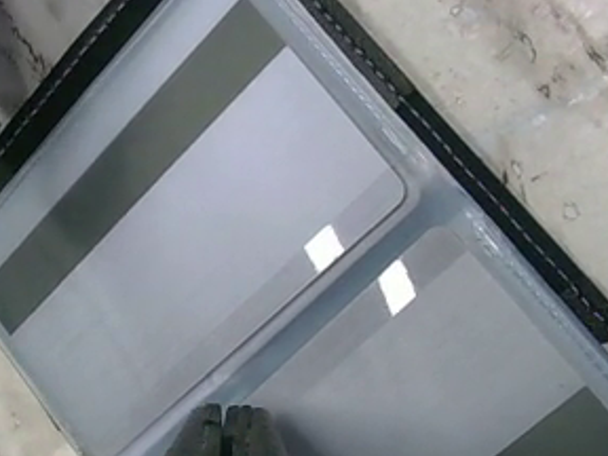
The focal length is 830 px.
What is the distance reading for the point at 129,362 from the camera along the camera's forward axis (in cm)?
16.4

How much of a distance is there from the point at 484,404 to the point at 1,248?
10.6cm

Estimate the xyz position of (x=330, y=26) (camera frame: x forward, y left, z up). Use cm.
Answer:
(15.4, -0.5, 3.6)

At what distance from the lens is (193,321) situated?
15.9 cm

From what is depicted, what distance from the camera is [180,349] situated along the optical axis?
0.160 m

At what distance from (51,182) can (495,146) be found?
0.089 meters

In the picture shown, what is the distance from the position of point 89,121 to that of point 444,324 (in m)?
0.082

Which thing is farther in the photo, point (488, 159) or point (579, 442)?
point (488, 159)

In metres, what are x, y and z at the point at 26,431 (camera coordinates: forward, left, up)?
(0.185, 0.064, -0.047)

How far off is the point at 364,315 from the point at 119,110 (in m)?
0.064

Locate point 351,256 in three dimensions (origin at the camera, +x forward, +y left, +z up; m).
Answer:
(0.148, -0.008, -0.005)

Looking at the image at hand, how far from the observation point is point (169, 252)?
161mm

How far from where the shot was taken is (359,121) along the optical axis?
0.149 meters

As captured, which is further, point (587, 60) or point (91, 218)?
point (91, 218)

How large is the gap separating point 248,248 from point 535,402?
0.191ft

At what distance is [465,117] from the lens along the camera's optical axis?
0.497 ft

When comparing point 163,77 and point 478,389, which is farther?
point 163,77

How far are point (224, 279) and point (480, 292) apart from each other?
48 mm

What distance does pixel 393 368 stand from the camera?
0.465ft

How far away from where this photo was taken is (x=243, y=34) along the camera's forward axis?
0.512 feet

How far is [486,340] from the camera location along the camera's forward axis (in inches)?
5.35
